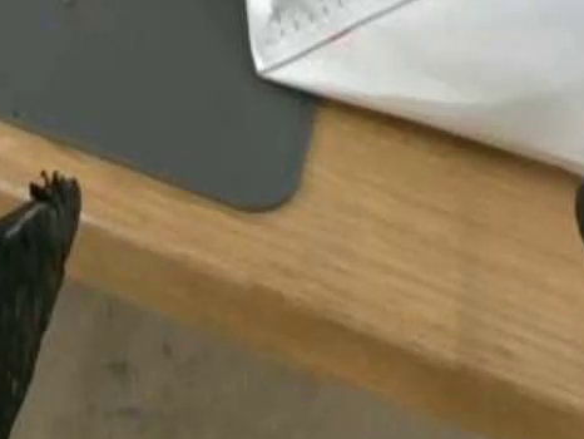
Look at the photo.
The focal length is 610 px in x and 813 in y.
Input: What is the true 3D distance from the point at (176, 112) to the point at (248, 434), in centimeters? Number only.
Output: 69.8
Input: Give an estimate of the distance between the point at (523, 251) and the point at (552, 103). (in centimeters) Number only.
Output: 3.4
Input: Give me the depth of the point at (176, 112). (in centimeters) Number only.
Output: 18.8
